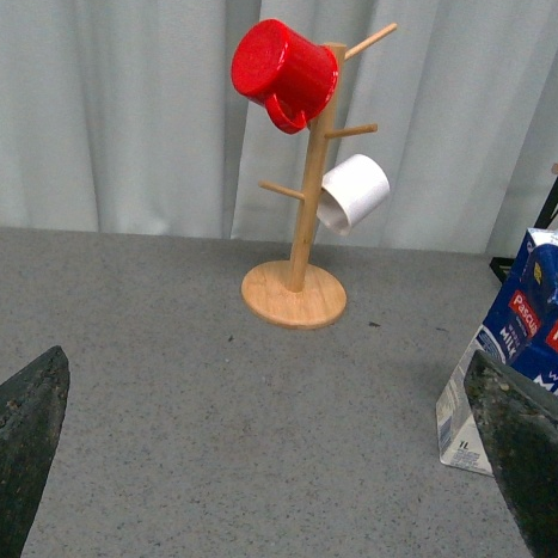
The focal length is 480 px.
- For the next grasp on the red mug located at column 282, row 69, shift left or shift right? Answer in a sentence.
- For alignment with the red mug located at column 282, row 69, the direction of travel is right.
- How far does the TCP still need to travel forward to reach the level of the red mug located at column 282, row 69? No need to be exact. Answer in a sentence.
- Along the gripper's pointing direction, the red mug located at column 282, row 69 lies ahead of the fingertips by 34 cm.
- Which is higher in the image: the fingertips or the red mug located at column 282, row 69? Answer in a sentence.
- The red mug located at column 282, row 69 is higher in the image.
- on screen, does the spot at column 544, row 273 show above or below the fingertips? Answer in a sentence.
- In the image, the spot at column 544, row 273 is above the fingertips.
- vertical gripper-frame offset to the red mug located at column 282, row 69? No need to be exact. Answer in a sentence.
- The gripper's vertical error to the red mug located at column 282, row 69, expressed in its own frame, is 2 cm up.
